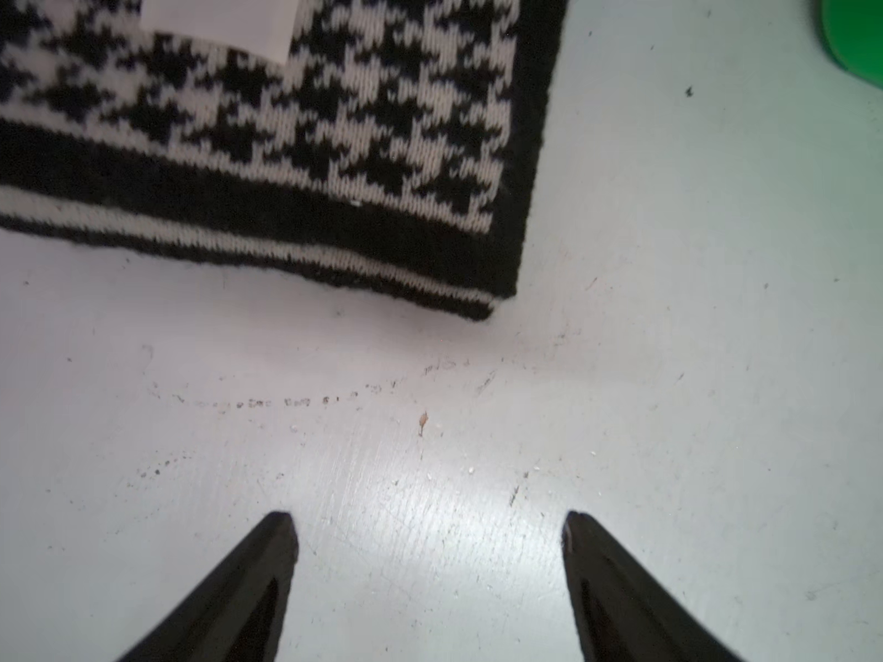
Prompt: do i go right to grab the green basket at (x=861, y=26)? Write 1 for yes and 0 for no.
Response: 1

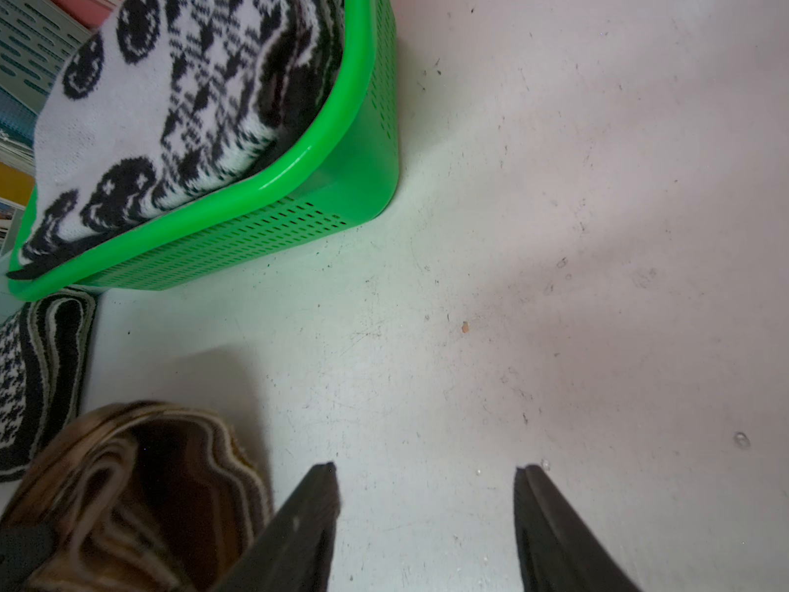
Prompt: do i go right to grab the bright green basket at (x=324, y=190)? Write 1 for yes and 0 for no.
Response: 0

